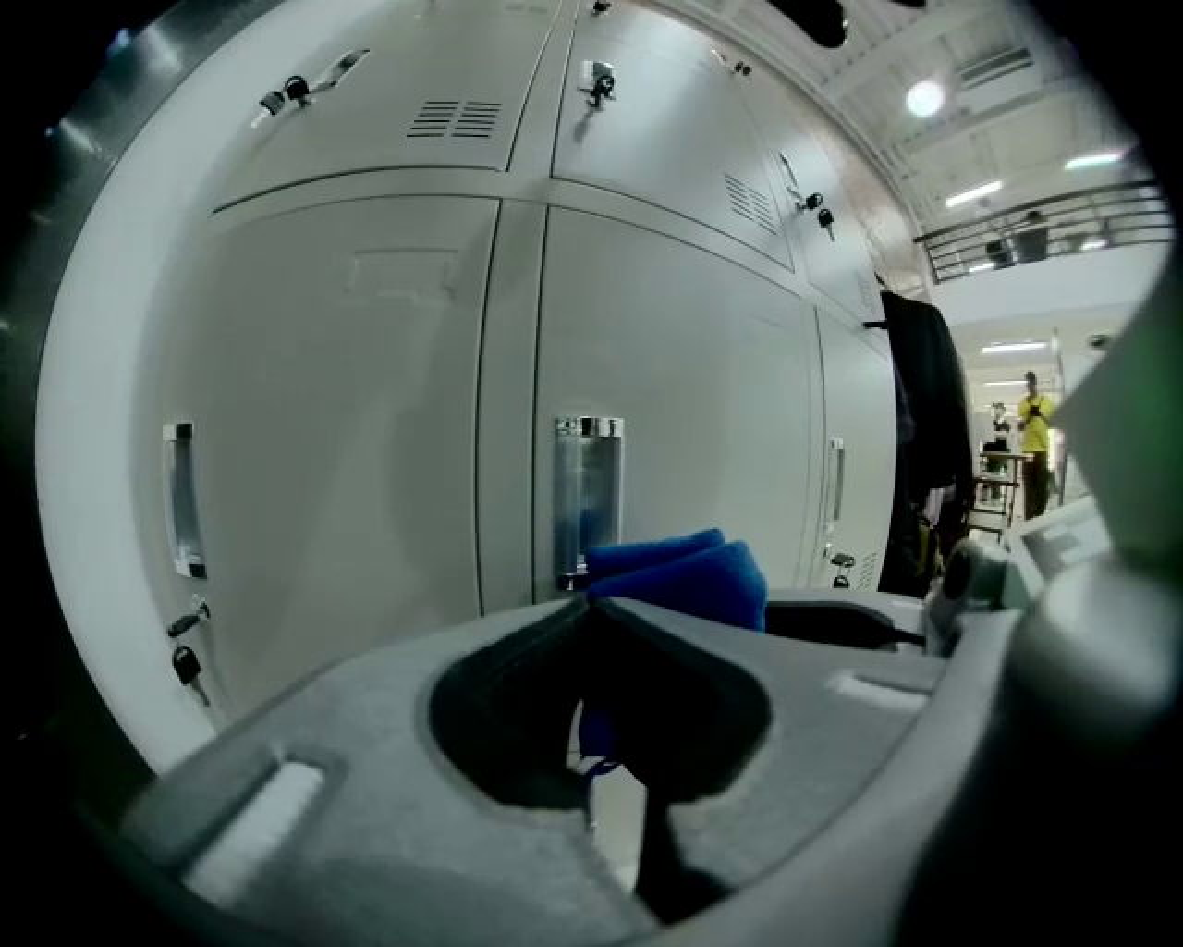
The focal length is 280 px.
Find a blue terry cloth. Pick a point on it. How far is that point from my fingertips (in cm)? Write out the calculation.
Where the fingertips would meet: pixel (611, 598), depth ≈ 11.0 cm
Blue terry cloth: pixel (605, 561), depth ≈ 12.8 cm
Forward = object depth - fingertip depth = 12.8 - 11.0 = 1.8 cm
Right of the fingertips ≈ -0.2 cm
Down from the fingertips ≈ -1.0 cm
Straight-line distance = sqrt(forward^2 + right^2 + down^2) = sqrt(1.8^2 + (-0.2)^2 + (-1.0)^2) = 2.1 cm
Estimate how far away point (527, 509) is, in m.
0.157
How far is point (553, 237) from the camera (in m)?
0.149
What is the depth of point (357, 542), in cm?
12.7
